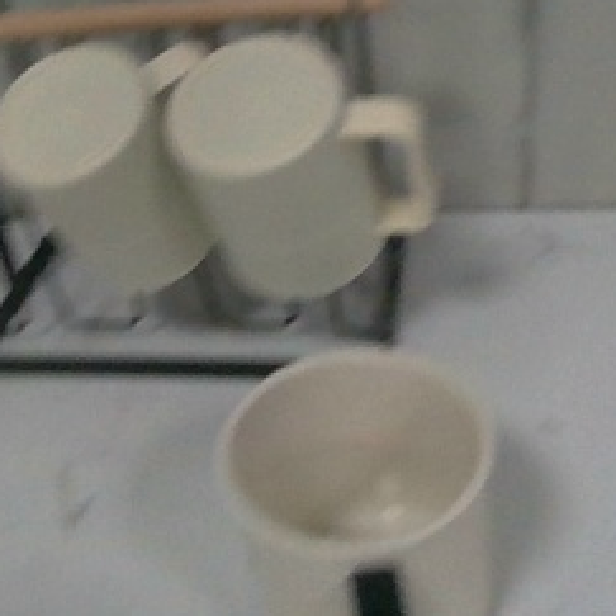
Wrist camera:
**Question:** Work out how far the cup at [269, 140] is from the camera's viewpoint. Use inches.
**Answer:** 15.7

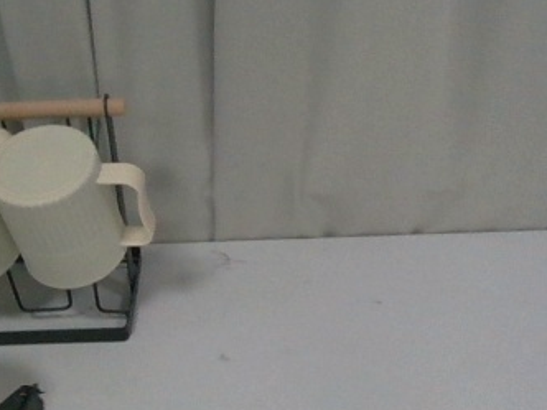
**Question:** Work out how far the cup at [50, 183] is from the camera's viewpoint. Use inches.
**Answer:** 16.8

